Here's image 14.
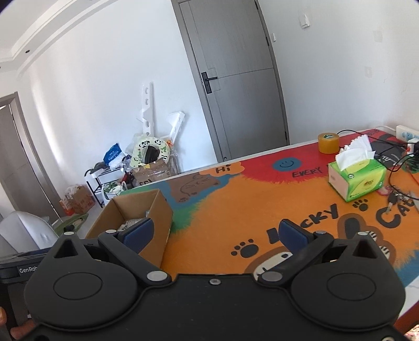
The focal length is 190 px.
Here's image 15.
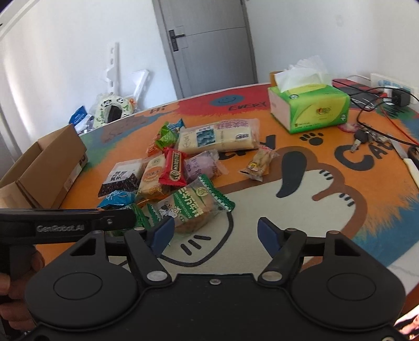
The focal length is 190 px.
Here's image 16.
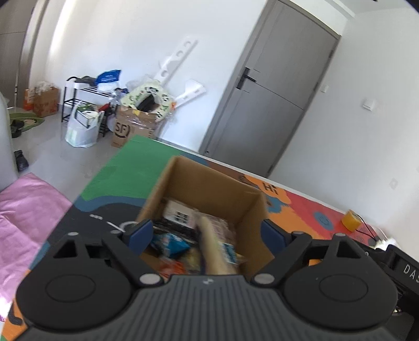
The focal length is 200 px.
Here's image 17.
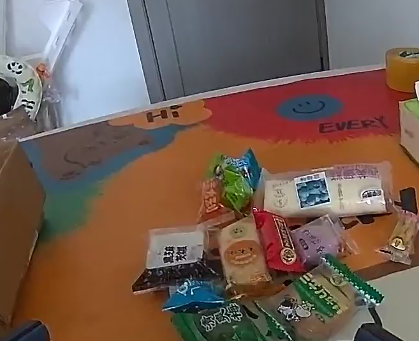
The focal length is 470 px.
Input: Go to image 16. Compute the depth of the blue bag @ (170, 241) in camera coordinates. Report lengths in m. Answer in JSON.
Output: {"result_m": 0.237}
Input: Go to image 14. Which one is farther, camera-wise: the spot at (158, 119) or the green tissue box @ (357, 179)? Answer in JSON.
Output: {"result": "spot at (158, 119)"}
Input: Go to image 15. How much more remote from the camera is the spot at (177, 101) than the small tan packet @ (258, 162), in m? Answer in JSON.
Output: {"result_m": 0.346}
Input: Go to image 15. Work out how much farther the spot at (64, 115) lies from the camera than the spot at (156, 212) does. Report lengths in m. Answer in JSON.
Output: {"result_m": 1.518}
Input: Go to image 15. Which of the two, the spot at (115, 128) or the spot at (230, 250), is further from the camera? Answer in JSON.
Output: {"result": "spot at (115, 128)"}
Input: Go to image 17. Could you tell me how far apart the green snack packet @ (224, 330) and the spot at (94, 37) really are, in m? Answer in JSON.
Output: {"result_m": 1.902}
